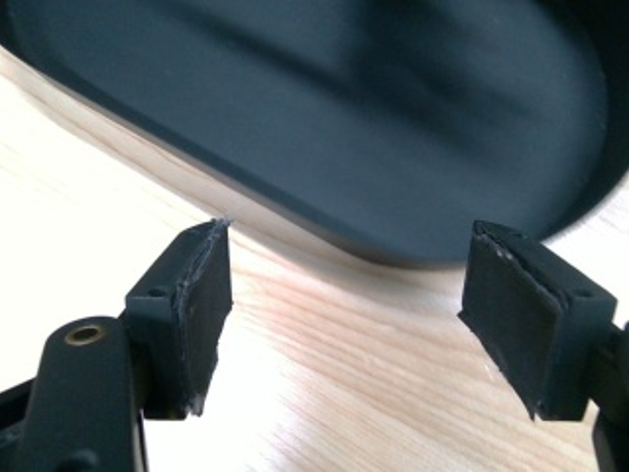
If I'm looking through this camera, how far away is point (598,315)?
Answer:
7.1 centimetres.
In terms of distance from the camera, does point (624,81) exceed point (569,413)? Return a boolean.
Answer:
True
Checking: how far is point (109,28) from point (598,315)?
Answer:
22.4 centimetres.
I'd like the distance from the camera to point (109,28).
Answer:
20.0 centimetres.
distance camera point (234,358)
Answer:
16.7 centimetres.
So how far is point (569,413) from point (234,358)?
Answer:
12.0 centimetres.
